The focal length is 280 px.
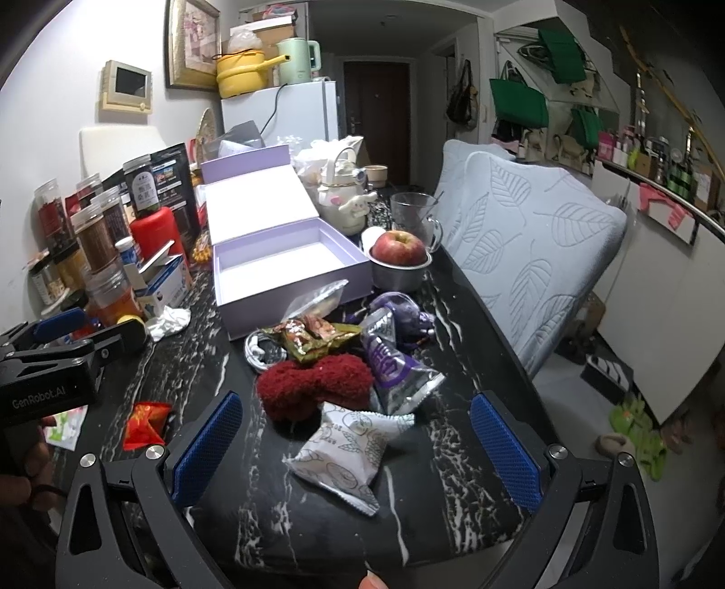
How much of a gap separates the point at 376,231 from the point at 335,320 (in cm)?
24.7

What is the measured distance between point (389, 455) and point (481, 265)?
0.469 m

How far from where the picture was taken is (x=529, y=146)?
1532 mm

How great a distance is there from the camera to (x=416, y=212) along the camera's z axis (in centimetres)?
44.1

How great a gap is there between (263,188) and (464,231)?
1.594 ft

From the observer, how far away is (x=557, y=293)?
37.3 cm

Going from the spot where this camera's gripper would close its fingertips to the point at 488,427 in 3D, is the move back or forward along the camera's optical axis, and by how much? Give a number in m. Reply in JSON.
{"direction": "back", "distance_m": 0.038}

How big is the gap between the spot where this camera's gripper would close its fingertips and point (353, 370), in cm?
11.4

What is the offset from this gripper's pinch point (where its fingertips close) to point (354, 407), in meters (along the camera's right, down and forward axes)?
(-0.004, 0.050, 0.106)

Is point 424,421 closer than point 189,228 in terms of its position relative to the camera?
Yes

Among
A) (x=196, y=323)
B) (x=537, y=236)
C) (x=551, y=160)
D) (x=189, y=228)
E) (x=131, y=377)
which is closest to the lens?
(x=131, y=377)

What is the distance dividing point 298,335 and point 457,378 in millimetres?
181

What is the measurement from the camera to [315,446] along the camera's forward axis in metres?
0.196

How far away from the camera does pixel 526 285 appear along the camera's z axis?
44.0 centimetres

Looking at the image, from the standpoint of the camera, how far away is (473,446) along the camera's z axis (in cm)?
22.7

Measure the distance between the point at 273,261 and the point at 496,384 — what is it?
1.433 ft

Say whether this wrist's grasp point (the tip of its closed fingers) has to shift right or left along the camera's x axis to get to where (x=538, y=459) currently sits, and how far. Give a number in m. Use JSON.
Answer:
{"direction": "right", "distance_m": 0.053}

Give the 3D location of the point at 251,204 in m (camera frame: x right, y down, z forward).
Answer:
(-0.226, -0.225, 0.541)

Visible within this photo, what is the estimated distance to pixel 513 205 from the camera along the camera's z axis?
1.623 ft

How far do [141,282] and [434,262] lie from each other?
512 millimetres

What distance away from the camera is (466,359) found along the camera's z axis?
316mm

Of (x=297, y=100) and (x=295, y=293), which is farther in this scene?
(x=297, y=100)

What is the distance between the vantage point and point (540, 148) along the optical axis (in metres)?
1.584

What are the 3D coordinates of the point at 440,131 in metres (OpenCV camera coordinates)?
(0.997, -2.118, 2.729)

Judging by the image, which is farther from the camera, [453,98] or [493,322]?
[453,98]

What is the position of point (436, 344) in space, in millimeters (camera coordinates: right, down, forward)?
(100, 44, 339)

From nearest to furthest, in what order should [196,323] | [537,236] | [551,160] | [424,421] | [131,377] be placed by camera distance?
[424,421]
[131,377]
[196,323]
[537,236]
[551,160]
